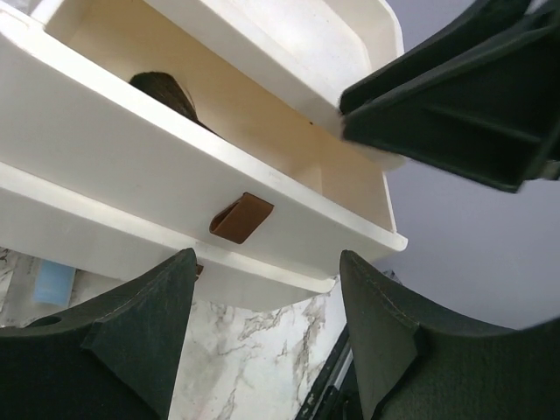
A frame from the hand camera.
The gripper tips — how far from the drawer at pixel (86, 133)? [millimeters]
96 mm.
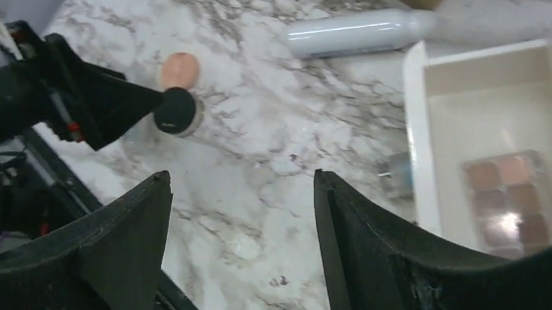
The gripper tips — how far from the eyeshadow palette? [millimeters]
237 mm.
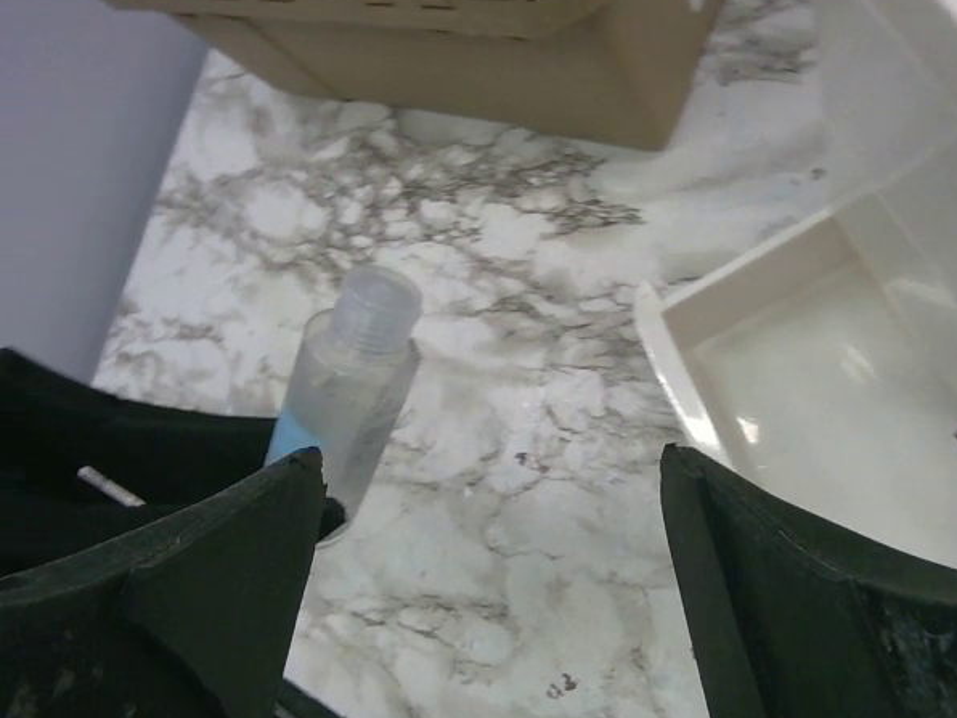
The gripper tips — how far from the tan case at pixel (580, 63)? [millimeters]
257 mm.
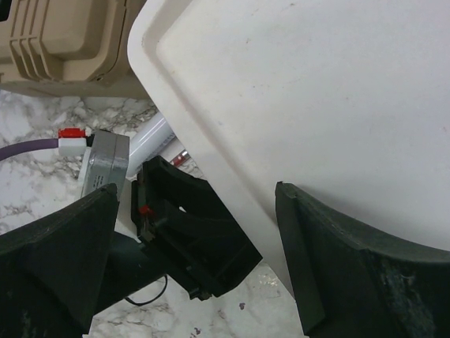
The gripper tips — how far from the tan case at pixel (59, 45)? [millimeters]
246 mm.
